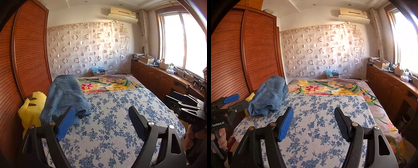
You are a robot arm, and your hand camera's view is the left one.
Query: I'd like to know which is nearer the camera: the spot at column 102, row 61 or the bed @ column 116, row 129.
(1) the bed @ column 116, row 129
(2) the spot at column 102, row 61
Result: (1) the bed @ column 116, row 129
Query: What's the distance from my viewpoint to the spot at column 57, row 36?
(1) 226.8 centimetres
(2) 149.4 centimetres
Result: (2) 149.4 centimetres
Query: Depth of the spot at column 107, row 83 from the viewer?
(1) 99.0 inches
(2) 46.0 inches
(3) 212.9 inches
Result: (2) 46.0 inches
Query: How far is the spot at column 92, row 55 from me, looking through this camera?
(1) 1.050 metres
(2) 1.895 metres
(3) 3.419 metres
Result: (2) 1.895 metres
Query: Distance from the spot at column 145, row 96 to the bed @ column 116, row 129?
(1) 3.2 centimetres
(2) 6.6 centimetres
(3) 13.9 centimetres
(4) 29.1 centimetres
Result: (4) 29.1 centimetres
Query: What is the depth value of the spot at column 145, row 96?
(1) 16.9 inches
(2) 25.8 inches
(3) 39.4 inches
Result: (1) 16.9 inches
